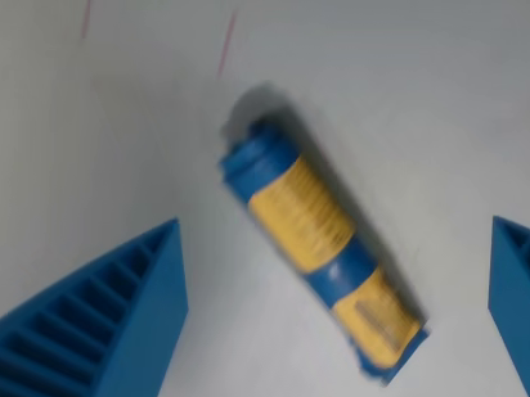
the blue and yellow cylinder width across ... 4 centimeters.
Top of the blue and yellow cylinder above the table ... 3 centimeters.
